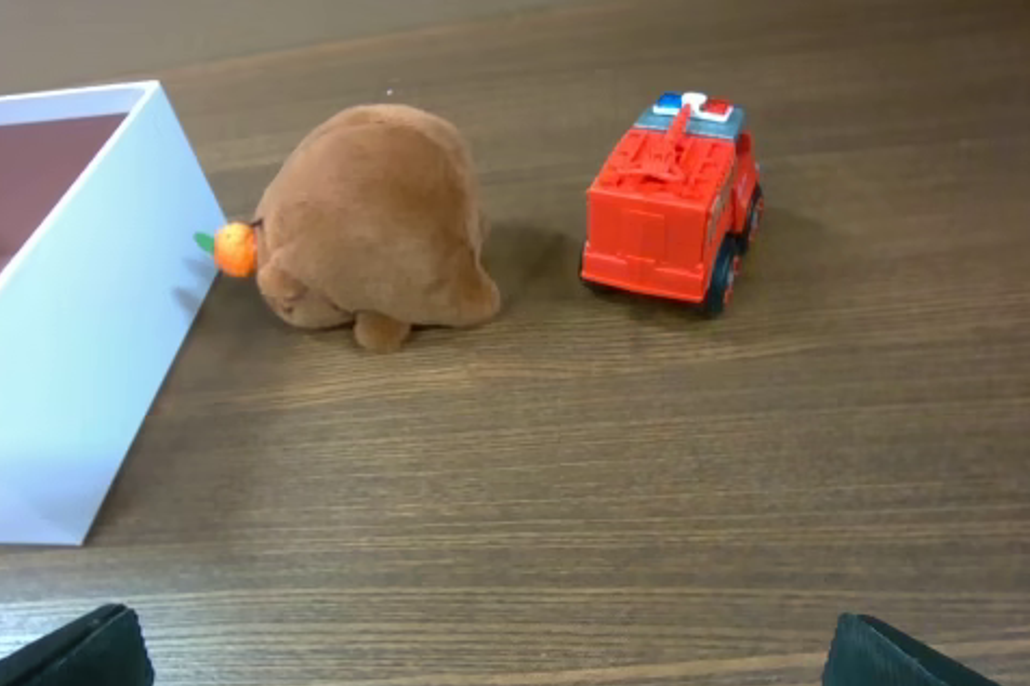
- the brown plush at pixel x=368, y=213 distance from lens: 26.7 cm
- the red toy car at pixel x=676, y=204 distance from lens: 25.2 cm
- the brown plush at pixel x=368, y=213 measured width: 9.3 cm
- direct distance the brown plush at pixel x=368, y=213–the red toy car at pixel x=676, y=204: 11.4 cm
